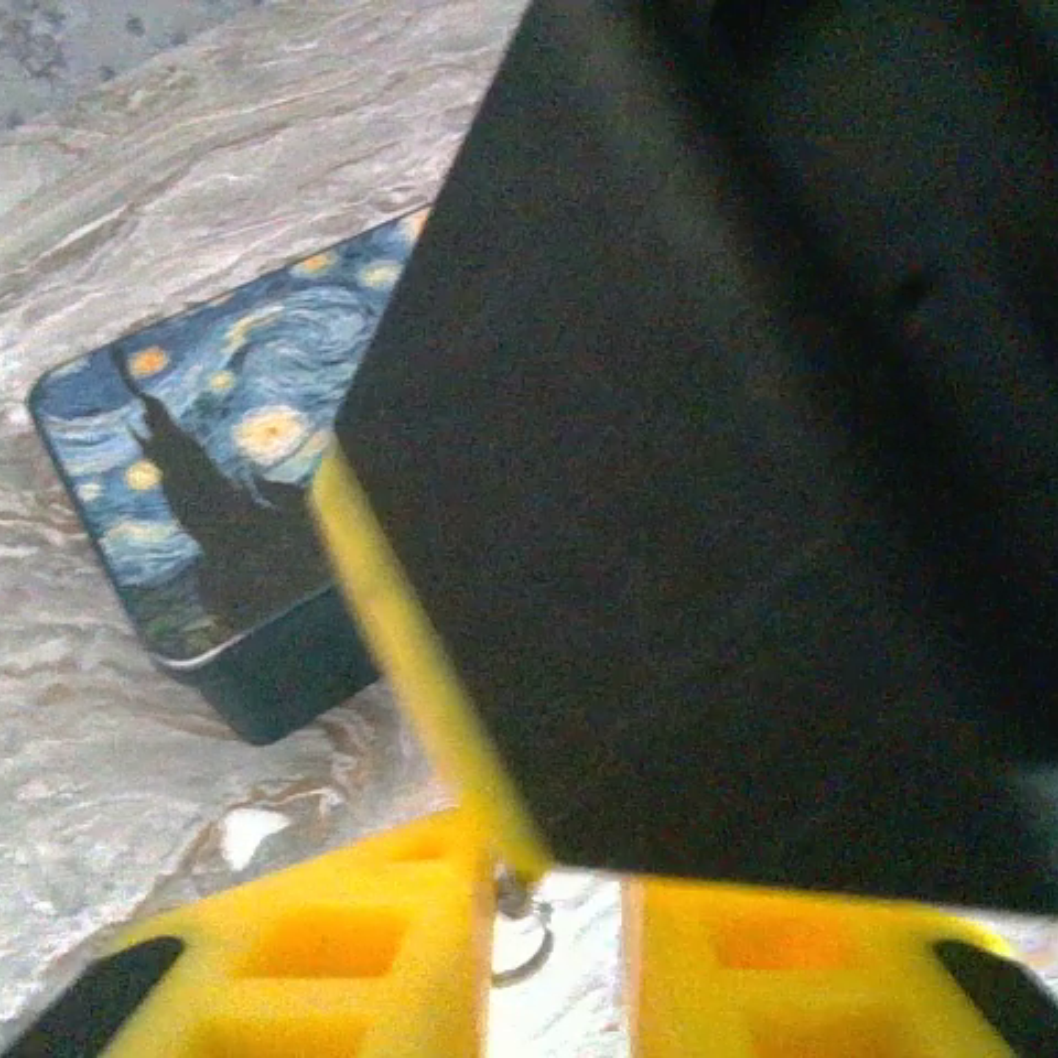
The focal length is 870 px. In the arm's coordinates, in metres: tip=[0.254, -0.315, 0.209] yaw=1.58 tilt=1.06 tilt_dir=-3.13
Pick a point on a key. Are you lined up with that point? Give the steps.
Key: at (521, 944)
Spot straight below the gripper: (556, 855)
Gap right in the image ≈ -0.013 m
Gap up in the image ≈ 0.023 m (measured in the arm's xy plane; from this camera angle, the point appears below the landing spot)
Image right, in the arm's axes = (cos(yaw), sin(yaw)) = (cos(1.58), sin(1.58)) = (-0.009, 1.000)
Image up, in the arm's axes = (-sin(yaw), cos(yaw)) = (-1.000, -0.009)
Move = gap right × image right + gap up × image up = -0.013 × (-0.009, 1.000) + 0.023 × (-1.000, -0.009) = (-0.023, -0.013) m
Goal = tip + move = (0.254, -0.315) + (-0.023, -0.013) = (0.231, -0.328) m
Length of the move = √((-0.023)² + (-0.013)²) = 0.026 m
Lined up (within 0.02 m)? 0.026 ≥ 0.02, so no
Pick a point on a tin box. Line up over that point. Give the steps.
Tin box: at (236, 497)
Spot straight below the gripper: (556, 855)
Gap right in the image ≈ -0.096 m
Gap up in the image ≈ 0.132 m
Image right, in the arm's axes = (cos(yaw), sin(yaw)) = (cos(1.58), sin(1.58)) = (-0.009, 1.000)
Image up, in the arm's axes = (-sin(yaw), cos(yaw)) = (-1.000, -0.009)
Move = gap right × image right + gap up × image up = -0.096 × (-0.009, 1.000) + 0.132 × (-1.000, -0.009) = (-0.131, -0.097) m
Goal = tip + move = (0.254, -0.315) + (-0.131, -0.097) = (0.123, -0.412) m
Length of the move = √((-0.131)² + (-0.097)²) = 0.163 m
Already lined up (within 0.02 m)? 0.163 ≥ 0.02, so no
